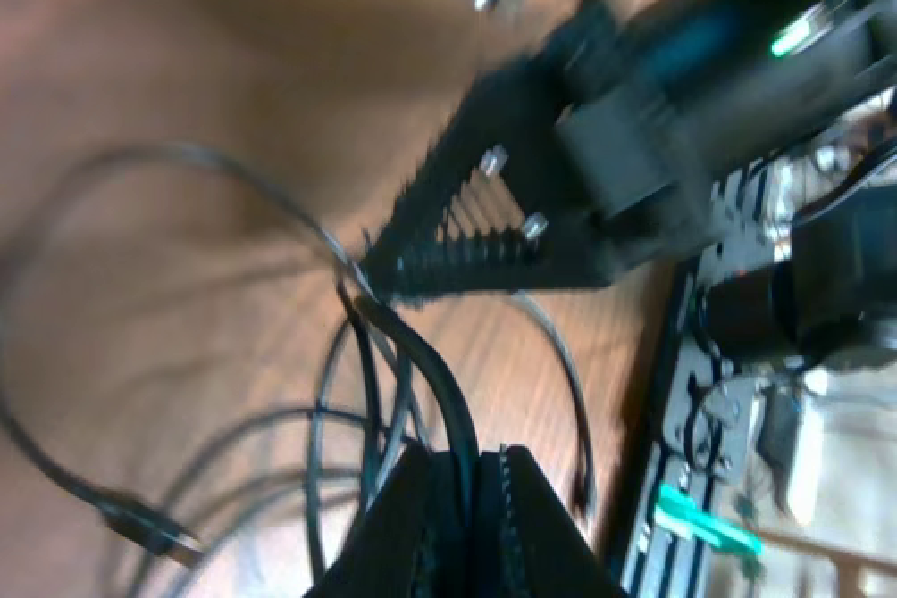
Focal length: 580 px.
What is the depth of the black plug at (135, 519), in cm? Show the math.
Physical size ≈ 4.8 cm
Edge pixels: (100, 499), (200, 557)
Apparent size = √((200 - 100)² + (557 - 499)²) = 116 px
Distance from the camera = focal length × physical size / apparent size = 580 × 4.8 / 116 = 24.0 cm
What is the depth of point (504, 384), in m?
0.341
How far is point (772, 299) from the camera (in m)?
0.338
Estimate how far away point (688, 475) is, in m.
0.357
